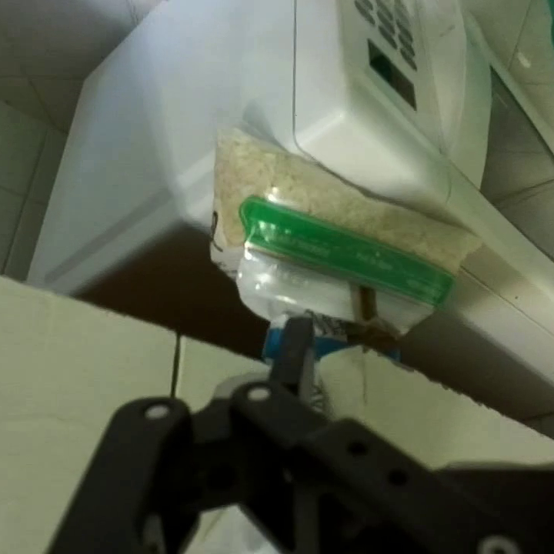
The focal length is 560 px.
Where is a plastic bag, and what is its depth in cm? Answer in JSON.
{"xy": [326, 252], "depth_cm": 23.8}
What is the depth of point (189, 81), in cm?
36.6
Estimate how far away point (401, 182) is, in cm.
25.8
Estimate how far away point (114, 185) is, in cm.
39.3
